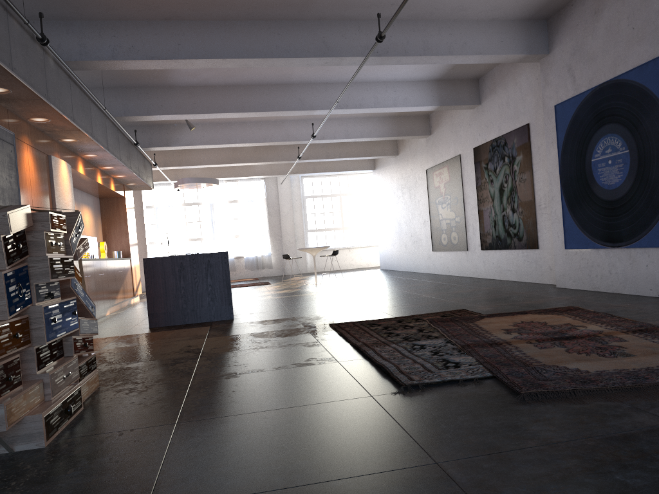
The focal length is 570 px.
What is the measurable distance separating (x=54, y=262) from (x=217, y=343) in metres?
2.70

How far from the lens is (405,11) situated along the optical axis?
7.64 meters

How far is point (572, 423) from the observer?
2.59 m

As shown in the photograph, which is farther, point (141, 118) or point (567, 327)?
point (141, 118)

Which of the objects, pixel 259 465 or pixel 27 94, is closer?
pixel 259 465

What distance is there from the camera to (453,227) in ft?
43.3

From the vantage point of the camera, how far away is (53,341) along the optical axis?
351 cm

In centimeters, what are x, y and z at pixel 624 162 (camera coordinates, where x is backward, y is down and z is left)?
(-699, -119, -332)

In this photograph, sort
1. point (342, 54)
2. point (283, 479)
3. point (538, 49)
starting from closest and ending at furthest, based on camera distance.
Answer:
point (283, 479) → point (342, 54) → point (538, 49)

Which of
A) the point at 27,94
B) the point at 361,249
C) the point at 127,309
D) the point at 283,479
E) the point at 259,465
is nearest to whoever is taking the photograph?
the point at 283,479

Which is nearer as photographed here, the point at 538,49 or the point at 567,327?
the point at 567,327

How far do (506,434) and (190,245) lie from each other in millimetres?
19971

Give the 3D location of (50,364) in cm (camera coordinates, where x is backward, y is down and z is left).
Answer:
(-343, 63, 182)

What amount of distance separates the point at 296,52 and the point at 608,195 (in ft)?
14.8

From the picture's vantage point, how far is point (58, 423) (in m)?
3.12

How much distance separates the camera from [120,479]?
7.76 ft

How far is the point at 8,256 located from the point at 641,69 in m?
6.63

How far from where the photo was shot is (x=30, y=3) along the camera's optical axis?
21.4 ft

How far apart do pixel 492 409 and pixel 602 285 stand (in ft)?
17.8

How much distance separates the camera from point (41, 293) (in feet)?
11.1

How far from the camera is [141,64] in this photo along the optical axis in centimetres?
741

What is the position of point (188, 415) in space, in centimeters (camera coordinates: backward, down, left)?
(-326, 89, 94)

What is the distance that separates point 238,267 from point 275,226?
6.78 feet
